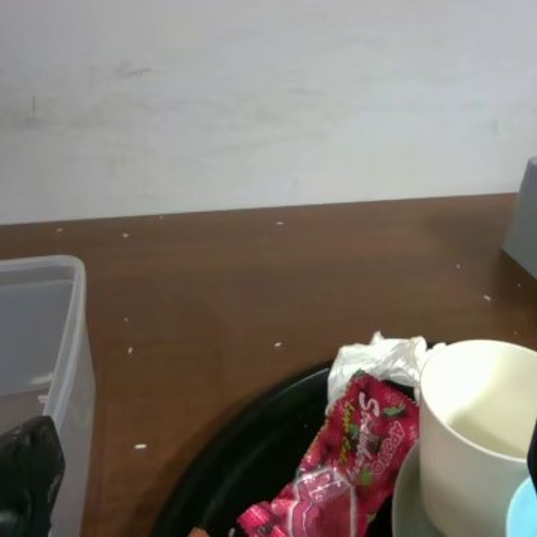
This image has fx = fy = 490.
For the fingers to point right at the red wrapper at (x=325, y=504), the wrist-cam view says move down.
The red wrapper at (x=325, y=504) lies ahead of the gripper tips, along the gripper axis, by 105 millimetres.
